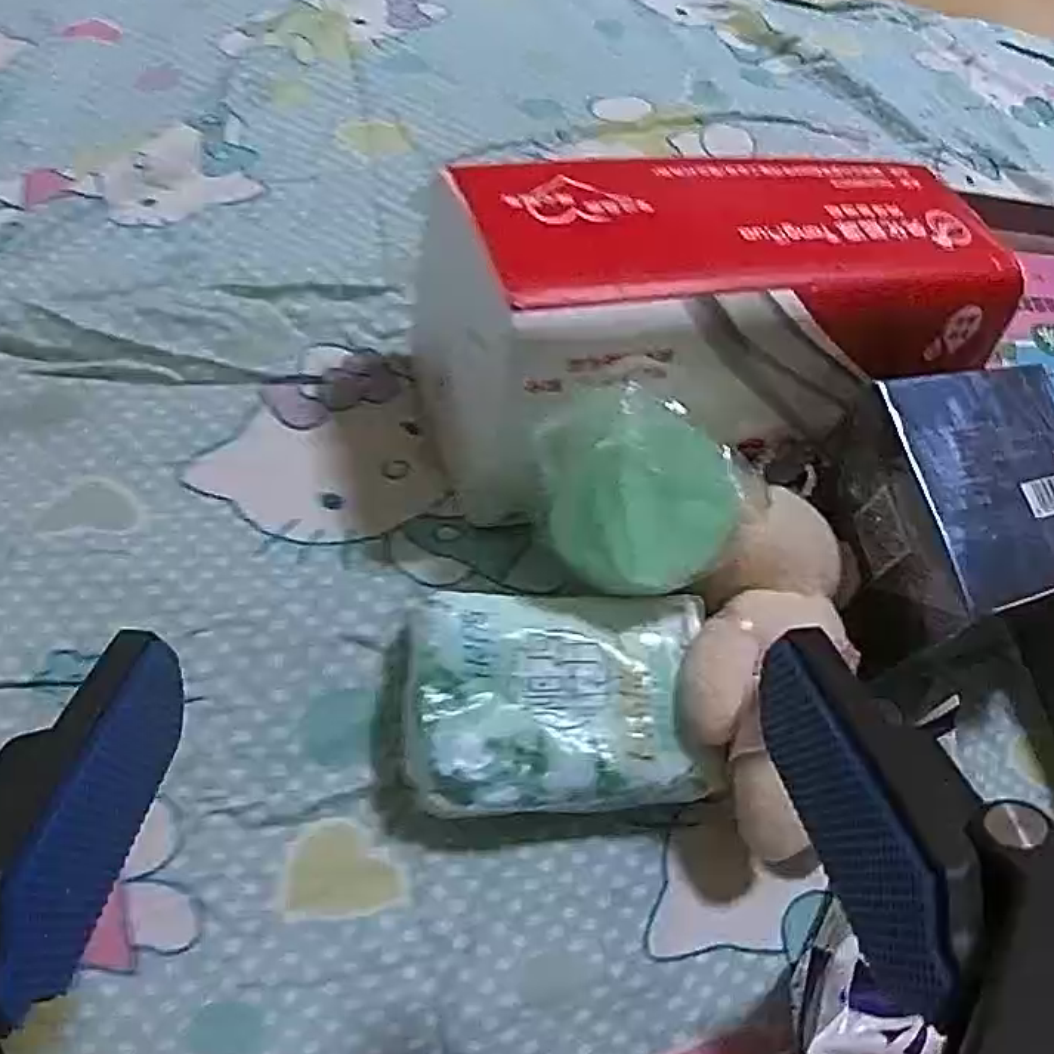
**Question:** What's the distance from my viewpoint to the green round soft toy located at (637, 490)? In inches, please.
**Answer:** 8.2 inches

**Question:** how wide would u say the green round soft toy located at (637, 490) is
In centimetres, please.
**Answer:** 5.2 centimetres

